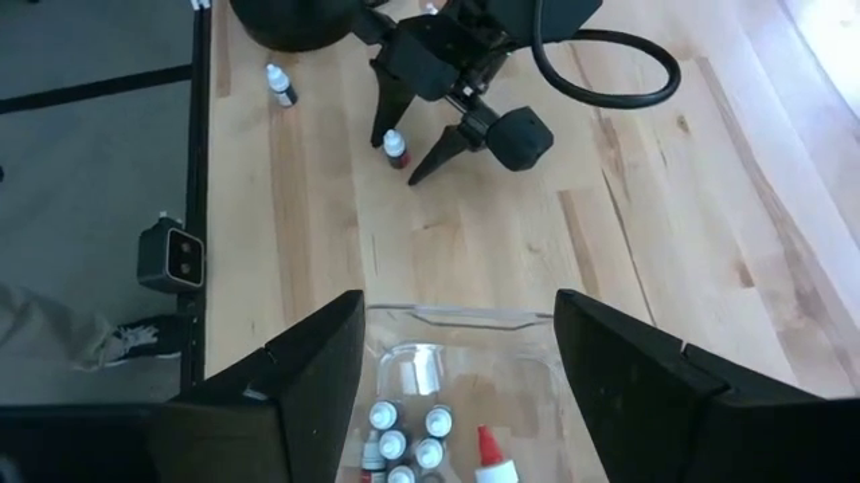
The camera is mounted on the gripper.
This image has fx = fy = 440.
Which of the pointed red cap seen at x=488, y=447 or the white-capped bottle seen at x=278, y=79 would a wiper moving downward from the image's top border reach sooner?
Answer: the white-capped bottle
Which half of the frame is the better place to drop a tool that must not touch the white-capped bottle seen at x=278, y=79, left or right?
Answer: right
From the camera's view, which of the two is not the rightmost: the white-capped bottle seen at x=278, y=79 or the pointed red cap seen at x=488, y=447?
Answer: the white-capped bottle
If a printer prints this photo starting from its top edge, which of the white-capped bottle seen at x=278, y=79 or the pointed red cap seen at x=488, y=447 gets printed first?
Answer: the white-capped bottle
